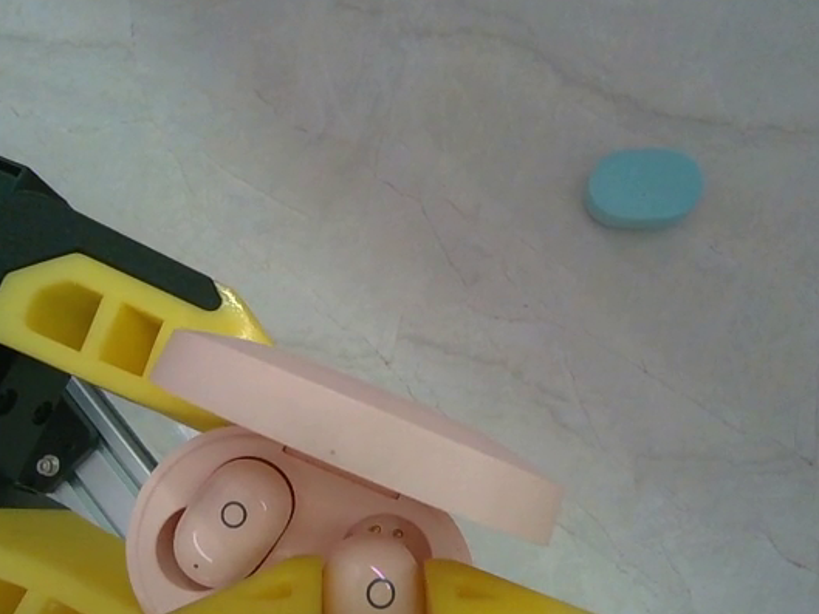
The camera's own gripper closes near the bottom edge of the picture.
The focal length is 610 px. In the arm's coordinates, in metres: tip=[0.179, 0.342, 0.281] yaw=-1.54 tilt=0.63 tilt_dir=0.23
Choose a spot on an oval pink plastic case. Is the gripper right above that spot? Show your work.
Oval pink plastic case: pixel (358, 452)
Going straight down, the gripper lands at: (375, 591)
Error right in the picture ≈ 0.003 m
Error up in the picture ≈ 0.021 m
Picture right, in the arm's axes = (cos(yaw), sin(yaw)) = (cos(-1.54), sin(-1.54)) = (0.031, -1.000)
Picture up, in the arm's axes = (-sin(yaw), cos(yaw)) = (1.000, 0.031)
Move = error right × picture right + error up × picture up = 0.003 × (0.031, -1.000) + 0.021 × (1.000, 0.031) = (0.021, -0.002) m
Goal = tip + move = (0.179, 0.342) + (0.021, -0.002) = (0.200, 0.340) m
Length of the move = √(0.021² + (-0.002)²) = 0.021 m
Lined up (within 0.02 m)? 0.021 ≥ 0.02, so no
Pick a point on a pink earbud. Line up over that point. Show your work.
Pink earbud: pixel (234, 523)
Going straight down, the gripper lands at: (375, 591)
Error right in the picture ≈ -0.022 m
Error up in the picture ≈ 0.011 m
Picture right, in the arm's axes = (cos(yaw), sin(yaw)) = (cos(-1.54), sin(-1.54)) = (0.031, -1.000)
Picture up, in the arm's axes = (-sin(yaw), cos(yaw)) = (1.000, 0.031)
Move = error right × picture right + error up × picture up = -0.022 × (0.031, -1.000) + 0.011 × (1.000, 0.031) = (0.010, 0.022) m
Goal = tip + move = (0.179, 0.342) + (0.010, 0.022) = (0.189, 0.364) m
Length of the move = √(0.010² + 0.022²) = 0.024 m
Already lined up (within 0.02 m)? 0.024 ≥ 0.02, so no
